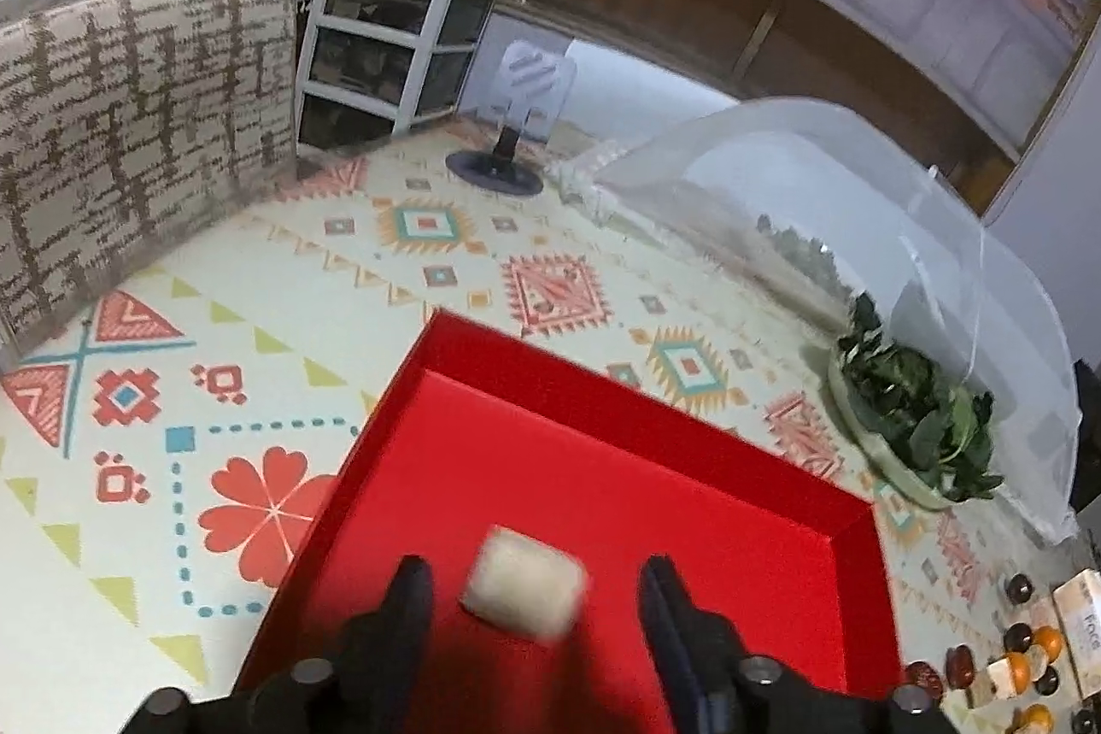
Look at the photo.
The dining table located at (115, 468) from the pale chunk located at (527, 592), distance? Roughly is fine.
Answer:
6 in
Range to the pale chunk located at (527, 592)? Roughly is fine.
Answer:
6 in
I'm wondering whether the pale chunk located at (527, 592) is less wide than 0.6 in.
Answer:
nope
